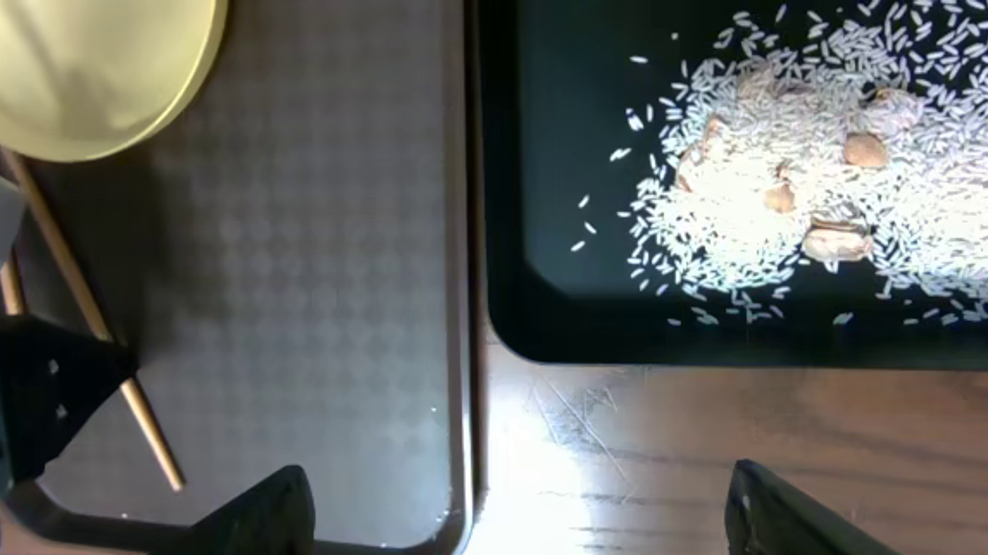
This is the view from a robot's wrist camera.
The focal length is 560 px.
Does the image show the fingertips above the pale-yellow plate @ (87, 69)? No.
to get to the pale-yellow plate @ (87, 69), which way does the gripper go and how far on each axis 22 cm to the left, 6 cm up and 24 cm forward to get there.
